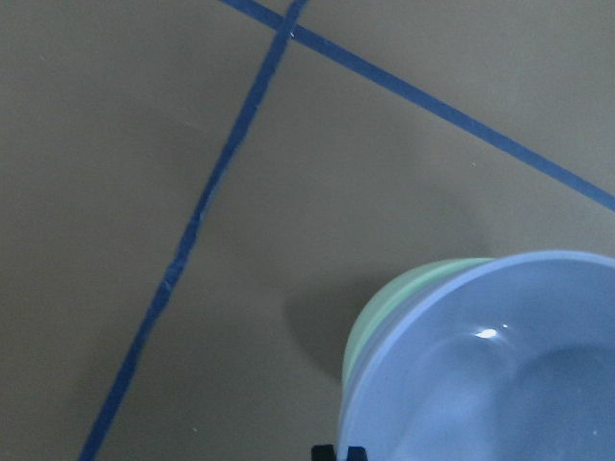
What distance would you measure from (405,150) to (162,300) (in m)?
0.185

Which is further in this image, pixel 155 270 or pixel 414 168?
pixel 414 168

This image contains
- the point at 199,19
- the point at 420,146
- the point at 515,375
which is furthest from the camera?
the point at 420,146

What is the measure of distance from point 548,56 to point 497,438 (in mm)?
250

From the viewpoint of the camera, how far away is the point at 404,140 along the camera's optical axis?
296mm

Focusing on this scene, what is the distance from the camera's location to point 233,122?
277 millimetres

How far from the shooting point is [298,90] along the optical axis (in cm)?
28.1

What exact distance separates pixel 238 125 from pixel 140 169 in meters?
0.065

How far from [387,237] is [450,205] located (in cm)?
4.9

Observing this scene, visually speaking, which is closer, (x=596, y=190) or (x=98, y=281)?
(x=98, y=281)

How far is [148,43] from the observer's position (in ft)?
0.870

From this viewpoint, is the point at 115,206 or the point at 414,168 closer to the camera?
the point at 115,206

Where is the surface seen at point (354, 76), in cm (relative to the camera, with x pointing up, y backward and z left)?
(9.9, -28.6, -3.0)

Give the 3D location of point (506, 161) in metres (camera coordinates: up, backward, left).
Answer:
(0.048, -0.311, -0.138)

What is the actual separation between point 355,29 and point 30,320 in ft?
0.886

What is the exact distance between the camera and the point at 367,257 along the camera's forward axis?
301 mm

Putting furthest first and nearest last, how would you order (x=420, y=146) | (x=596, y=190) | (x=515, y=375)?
1. (x=596, y=190)
2. (x=420, y=146)
3. (x=515, y=375)

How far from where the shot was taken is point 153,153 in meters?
0.272

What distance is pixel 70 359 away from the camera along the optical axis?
0.277 metres

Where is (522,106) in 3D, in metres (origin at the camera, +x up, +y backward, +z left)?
(0.086, -0.309, -0.149)

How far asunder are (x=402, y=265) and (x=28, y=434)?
0.263 meters

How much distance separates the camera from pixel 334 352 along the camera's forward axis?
1.001 feet

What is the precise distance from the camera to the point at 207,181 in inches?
10.95
